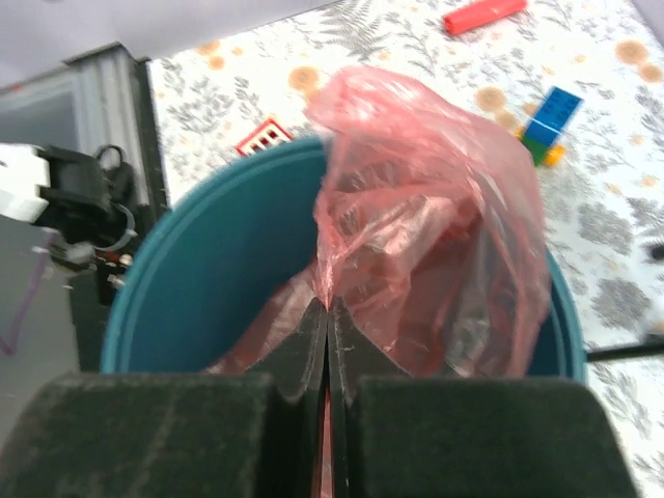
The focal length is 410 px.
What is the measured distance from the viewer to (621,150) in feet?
1.667

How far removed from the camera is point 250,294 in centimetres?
32.6

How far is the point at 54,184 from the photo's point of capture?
41.2 cm

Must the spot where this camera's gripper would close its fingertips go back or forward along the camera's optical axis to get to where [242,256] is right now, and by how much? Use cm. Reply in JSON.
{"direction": "forward", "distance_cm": 14.6}

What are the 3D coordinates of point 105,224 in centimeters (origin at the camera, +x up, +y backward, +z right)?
(3.5, -48.2, -27.1)

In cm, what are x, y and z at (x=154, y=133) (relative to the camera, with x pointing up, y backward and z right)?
(17.8, -60.0, -26.4)

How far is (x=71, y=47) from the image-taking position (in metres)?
0.625

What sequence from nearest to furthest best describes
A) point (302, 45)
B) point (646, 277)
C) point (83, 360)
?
point (646, 277), point (83, 360), point (302, 45)

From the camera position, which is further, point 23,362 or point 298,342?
point 23,362

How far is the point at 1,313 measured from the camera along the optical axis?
0.535 metres

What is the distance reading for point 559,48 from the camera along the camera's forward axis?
562 millimetres

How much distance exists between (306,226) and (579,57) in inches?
19.84

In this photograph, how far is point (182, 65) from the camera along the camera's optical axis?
0.627 m

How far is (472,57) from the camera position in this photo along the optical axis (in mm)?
573

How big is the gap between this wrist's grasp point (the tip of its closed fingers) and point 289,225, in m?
0.156

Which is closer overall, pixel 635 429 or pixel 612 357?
pixel 612 357

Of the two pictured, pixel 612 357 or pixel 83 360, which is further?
pixel 83 360

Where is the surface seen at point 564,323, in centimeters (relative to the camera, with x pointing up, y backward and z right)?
(-3.5, -20.3, 11.7)

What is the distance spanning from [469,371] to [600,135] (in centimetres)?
47.5

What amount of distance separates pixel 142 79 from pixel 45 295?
0.354 m

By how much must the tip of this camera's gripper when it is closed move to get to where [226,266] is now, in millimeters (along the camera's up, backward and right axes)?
(10, -139, -73)

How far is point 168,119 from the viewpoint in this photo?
599 millimetres

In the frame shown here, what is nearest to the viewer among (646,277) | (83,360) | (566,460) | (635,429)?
(566,460)

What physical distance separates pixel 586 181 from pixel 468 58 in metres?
0.234

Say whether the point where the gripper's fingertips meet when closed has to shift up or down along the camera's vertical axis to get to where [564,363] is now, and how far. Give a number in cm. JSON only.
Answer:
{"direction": "down", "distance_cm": 3.6}

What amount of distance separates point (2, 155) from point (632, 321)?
0.672 m

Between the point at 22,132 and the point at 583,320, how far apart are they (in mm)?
829
